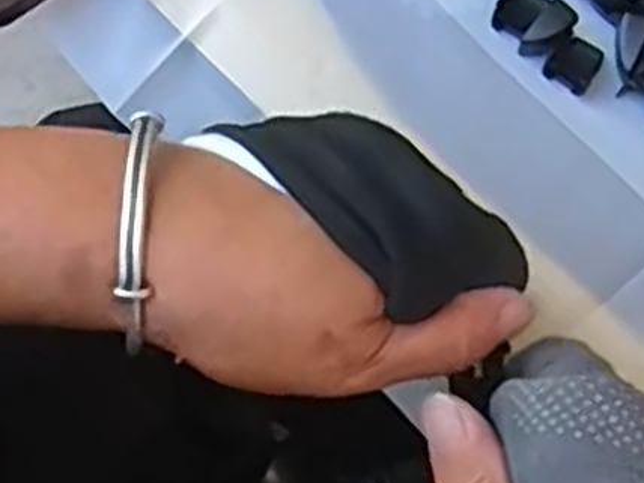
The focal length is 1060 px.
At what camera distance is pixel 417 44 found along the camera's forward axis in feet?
1.329

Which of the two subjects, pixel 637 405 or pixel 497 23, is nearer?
pixel 637 405

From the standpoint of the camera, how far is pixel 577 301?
0.369 m

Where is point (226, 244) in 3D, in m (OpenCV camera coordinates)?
(-0.024, 0.001, 0.271)

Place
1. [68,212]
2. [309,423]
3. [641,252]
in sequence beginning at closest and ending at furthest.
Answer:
[68,212]
[641,252]
[309,423]

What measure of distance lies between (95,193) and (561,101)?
0.199 meters

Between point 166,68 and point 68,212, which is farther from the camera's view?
point 166,68

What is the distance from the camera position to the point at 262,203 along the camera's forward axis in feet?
0.905

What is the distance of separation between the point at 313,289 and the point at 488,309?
53mm

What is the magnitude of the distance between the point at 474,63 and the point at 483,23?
19mm

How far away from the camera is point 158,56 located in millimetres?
412

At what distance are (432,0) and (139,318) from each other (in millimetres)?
201

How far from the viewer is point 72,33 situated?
414mm

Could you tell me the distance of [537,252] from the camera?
1.224ft

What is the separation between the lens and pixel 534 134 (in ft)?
1.292

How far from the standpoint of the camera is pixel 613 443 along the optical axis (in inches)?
10.30

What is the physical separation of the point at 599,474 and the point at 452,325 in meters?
0.056

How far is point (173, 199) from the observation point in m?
0.273

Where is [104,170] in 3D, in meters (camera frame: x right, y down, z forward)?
(-0.055, -0.018, 0.273)

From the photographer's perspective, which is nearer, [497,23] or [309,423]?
[497,23]

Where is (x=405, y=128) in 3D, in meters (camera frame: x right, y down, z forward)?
(0.031, -0.042, 0.394)

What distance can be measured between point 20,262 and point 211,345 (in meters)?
0.052

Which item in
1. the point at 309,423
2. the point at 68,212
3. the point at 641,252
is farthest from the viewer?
the point at 309,423
